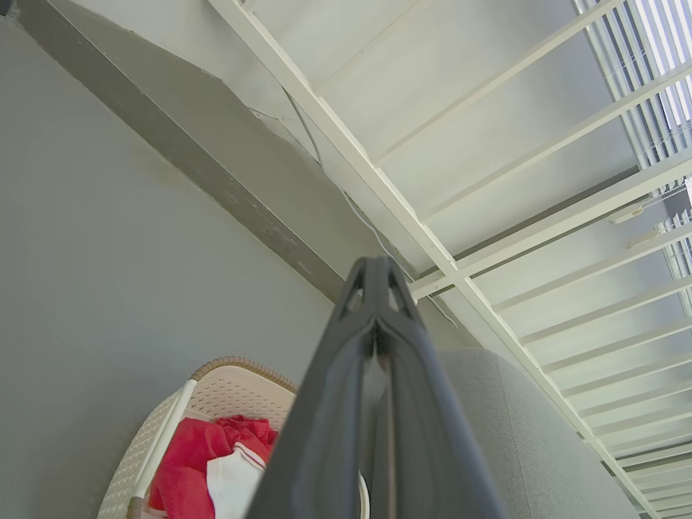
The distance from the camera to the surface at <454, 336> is 46.3 in.
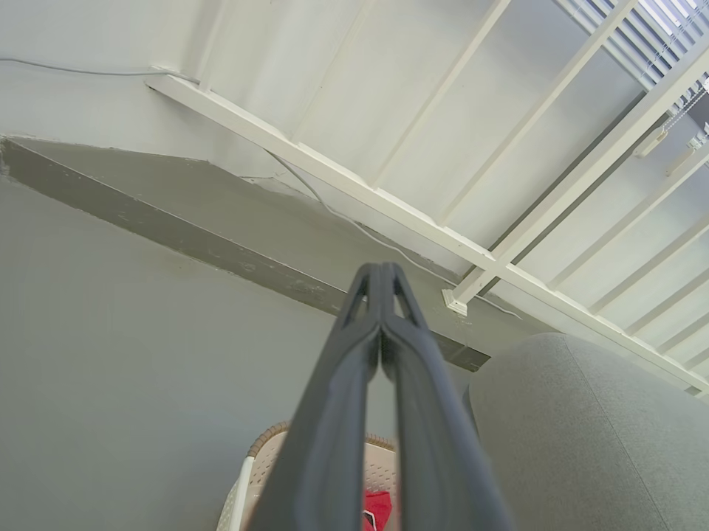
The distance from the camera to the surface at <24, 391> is 16.6 in.
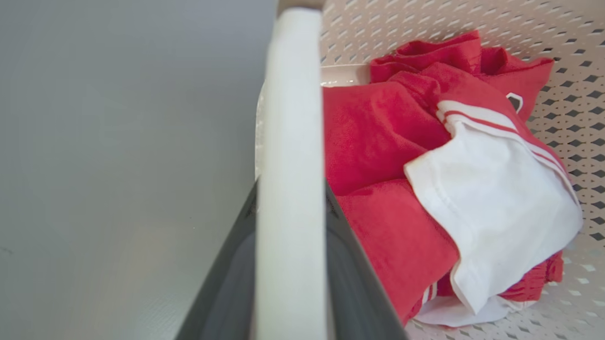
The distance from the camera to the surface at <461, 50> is 6.6 in.
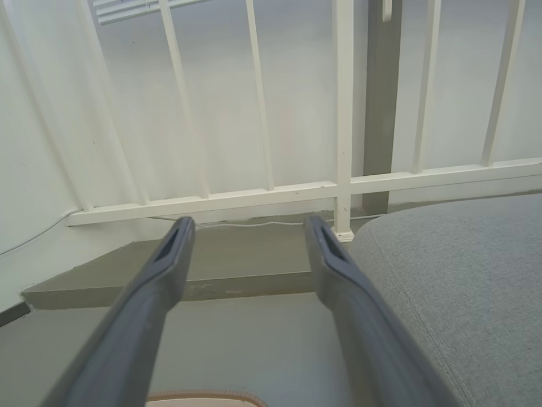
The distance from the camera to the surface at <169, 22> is 23.5 in.
